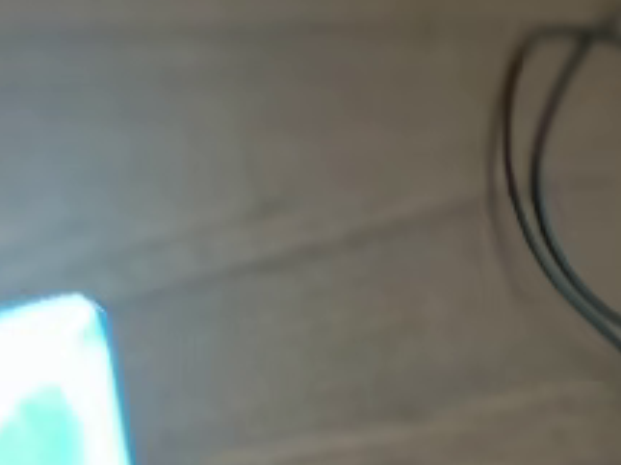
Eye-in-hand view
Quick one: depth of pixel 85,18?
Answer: About 451 mm
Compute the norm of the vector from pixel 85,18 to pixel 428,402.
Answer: About 260 mm
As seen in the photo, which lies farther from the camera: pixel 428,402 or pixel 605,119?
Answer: Pixel 605,119
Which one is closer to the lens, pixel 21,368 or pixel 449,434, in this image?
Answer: Pixel 21,368
